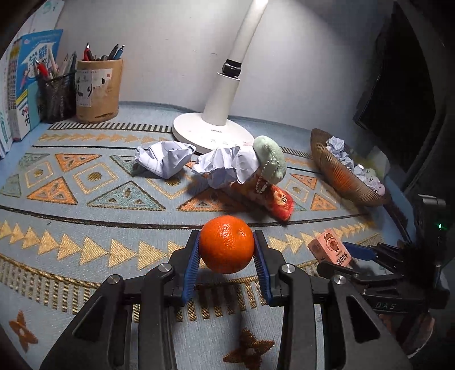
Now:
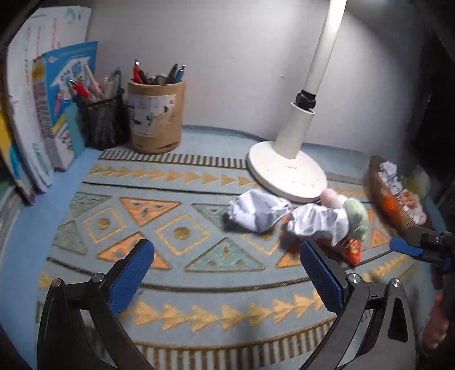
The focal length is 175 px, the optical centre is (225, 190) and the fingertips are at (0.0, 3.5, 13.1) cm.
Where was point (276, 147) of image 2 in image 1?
[204, 116]
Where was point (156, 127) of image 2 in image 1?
[95, 97]
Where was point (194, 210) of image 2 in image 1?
[110, 160]
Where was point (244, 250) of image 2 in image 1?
[145, 191]
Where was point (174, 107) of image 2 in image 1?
[111, 79]
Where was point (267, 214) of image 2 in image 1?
[168, 154]
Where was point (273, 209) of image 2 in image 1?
[174, 149]
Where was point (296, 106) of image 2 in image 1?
[222, 74]
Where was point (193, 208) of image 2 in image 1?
[110, 159]
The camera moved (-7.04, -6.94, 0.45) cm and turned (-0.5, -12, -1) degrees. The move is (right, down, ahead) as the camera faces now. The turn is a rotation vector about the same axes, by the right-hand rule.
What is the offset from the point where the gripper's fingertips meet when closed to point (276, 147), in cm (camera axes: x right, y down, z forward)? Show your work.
Match in image 1: (204, 116)
Lens distortion: too large to triangulate
Depth by eye ≈ 32.4 cm
Right of the camera ≈ 9.8 cm
Down from the camera ≈ -8.2 cm
From the fingertips = (right, down, depth) − fingertips = (9.8, -8.2, 32.4) − (0.0, 3.5, 13.1) = (9.8, -11.7, 19.3) cm
Between the fingers? no
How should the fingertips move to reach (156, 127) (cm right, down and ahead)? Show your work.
Match in image 1: (95, 97)
Lens distortion: too large to triangulate
Depth by eye ≈ 24.8 cm
Right of the camera ≈ -10.9 cm
Down from the camera ≈ -9.9 cm
From the fingertips = (right, down, depth) − fingertips = (-10.9, -9.9, 24.8) − (0.0, 3.5, 13.1) = (-10.9, -13.4, 11.7) cm
Between the fingers? no
